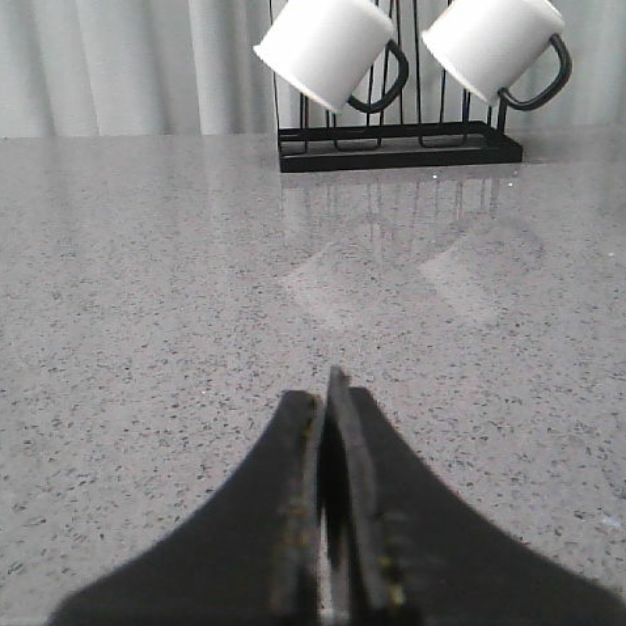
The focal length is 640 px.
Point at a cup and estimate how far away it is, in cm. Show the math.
Pixel: (485, 42)
Edge pixels: (434, 55), (569, 55)
Span in pixels = 569 - 434 = 135 px
Real span ≈ 10.9 cm
Depth = focal length × real span / span in pixels = 640 × 10.9 / 135 = 51.7 cm
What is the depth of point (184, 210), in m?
0.50
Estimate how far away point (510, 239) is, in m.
0.42
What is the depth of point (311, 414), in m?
0.11
